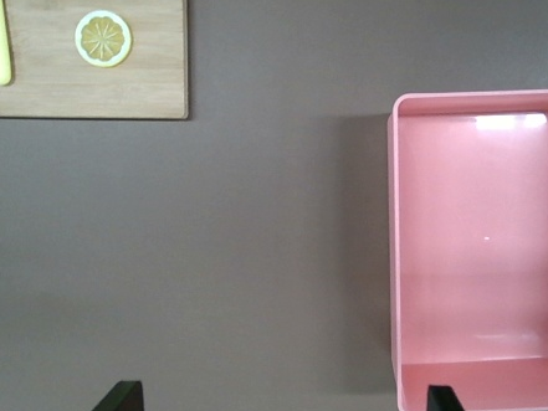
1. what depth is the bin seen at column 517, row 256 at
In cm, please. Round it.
54 centimeters
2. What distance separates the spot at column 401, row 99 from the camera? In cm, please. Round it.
43 centimeters
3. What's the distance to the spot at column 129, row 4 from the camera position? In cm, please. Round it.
54 centimeters
